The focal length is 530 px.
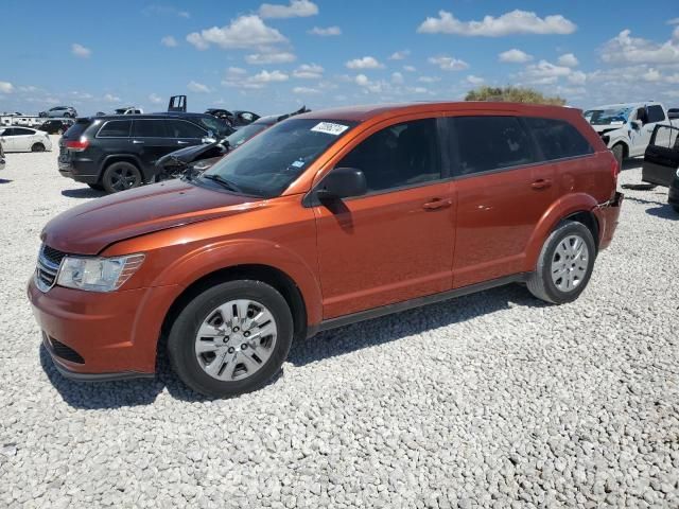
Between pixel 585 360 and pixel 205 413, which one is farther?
pixel 585 360

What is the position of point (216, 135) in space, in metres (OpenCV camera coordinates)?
(-2.83, -2.76, 12.20)

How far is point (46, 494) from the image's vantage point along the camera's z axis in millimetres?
2531

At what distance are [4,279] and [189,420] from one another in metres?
3.84

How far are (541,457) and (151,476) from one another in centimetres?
200

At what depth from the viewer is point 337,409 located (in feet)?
10.5

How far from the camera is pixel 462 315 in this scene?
4566 mm

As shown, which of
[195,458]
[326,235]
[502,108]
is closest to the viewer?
[195,458]

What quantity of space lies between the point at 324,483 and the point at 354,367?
46.2 inches

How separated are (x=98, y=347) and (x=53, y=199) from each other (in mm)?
9845

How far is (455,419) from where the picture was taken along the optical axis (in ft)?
10.1

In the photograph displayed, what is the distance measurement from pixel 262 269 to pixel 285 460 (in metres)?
1.13

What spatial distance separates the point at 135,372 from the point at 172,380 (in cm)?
55

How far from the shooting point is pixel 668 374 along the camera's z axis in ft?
11.6

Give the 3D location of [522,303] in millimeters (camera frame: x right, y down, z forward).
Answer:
(1669, 450, 4816)

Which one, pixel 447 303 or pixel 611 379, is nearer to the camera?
pixel 611 379

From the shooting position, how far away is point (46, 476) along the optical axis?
2654 mm

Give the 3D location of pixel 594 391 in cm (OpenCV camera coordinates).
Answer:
(162, 87, 335)

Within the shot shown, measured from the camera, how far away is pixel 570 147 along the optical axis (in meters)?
4.60

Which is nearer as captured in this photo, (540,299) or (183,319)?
(183,319)

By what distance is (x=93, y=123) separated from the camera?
1111 cm

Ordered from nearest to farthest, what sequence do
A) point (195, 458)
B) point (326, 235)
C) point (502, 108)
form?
point (195, 458) < point (326, 235) < point (502, 108)

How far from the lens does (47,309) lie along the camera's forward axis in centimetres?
302
